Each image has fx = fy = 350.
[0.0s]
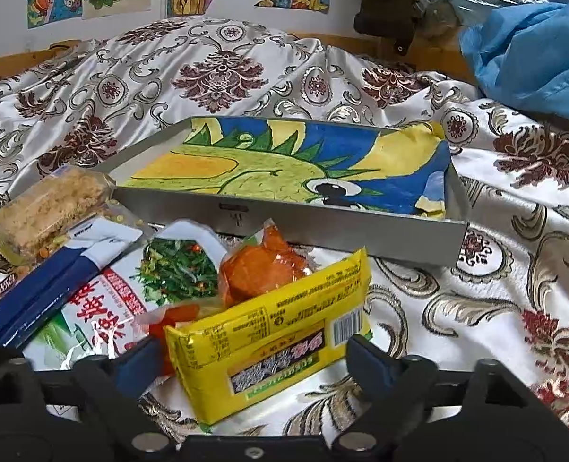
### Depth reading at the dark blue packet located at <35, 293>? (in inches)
Somewhere near 6.2 in.

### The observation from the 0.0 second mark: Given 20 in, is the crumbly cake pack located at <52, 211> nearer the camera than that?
Yes

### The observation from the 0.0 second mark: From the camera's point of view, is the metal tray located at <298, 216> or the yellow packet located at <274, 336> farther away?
The metal tray, I'd say.

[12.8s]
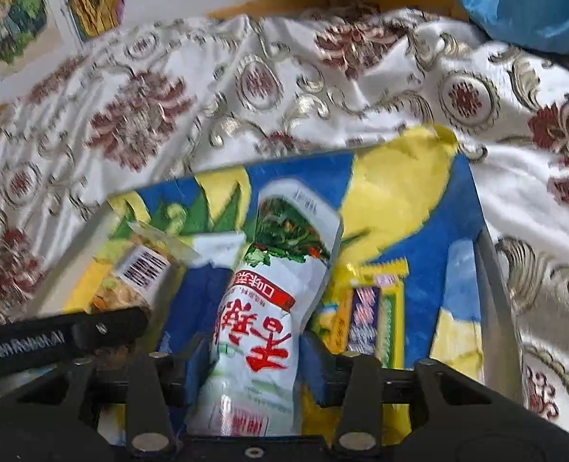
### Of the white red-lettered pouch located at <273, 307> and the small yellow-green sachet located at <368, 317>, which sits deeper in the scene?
The small yellow-green sachet, it's more distant.

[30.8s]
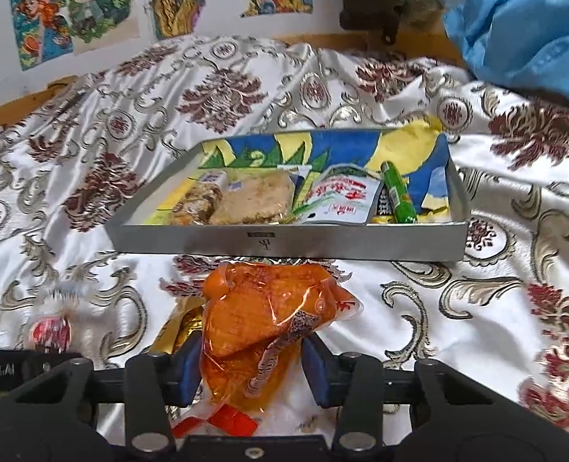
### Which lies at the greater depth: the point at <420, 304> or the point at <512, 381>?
That would be the point at <420, 304>.

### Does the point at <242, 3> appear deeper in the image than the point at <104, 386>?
Yes

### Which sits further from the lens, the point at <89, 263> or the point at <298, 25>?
The point at <298, 25> lies farther out.

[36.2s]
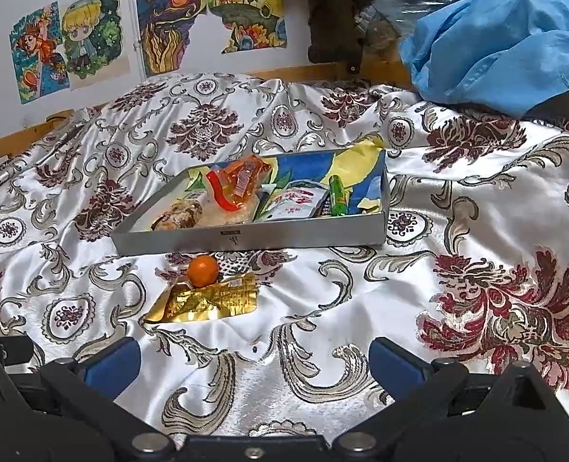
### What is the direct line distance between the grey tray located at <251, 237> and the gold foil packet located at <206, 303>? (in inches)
I'd say 3.7 in.

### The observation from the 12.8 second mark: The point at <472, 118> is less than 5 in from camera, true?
No

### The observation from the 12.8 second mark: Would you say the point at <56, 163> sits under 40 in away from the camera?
Yes

